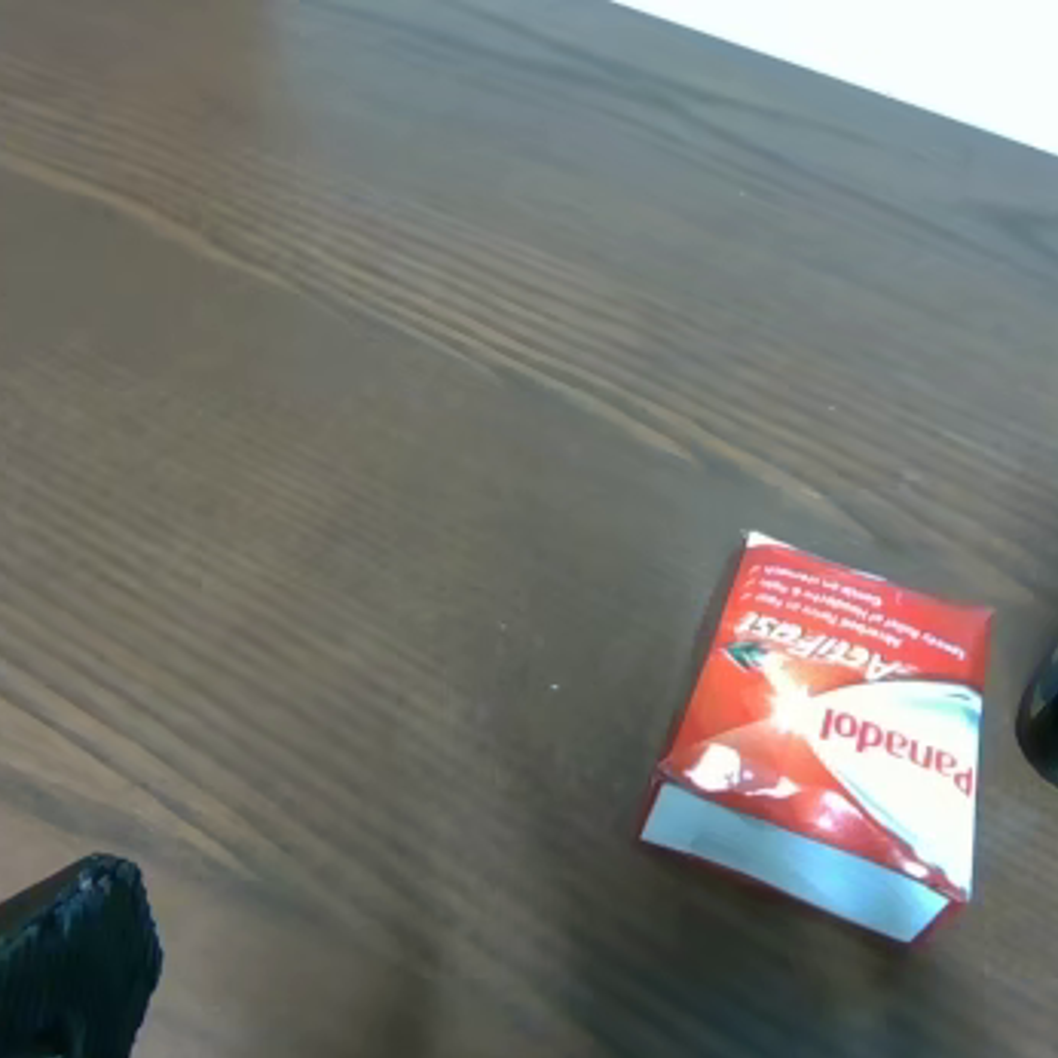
Give your best guess for how wide the red packet at (x=821, y=765) is. (Unit: mm) Tell me briefly. -> The physical width of the red packet at (x=821, y=765) comes out to 68 mm.
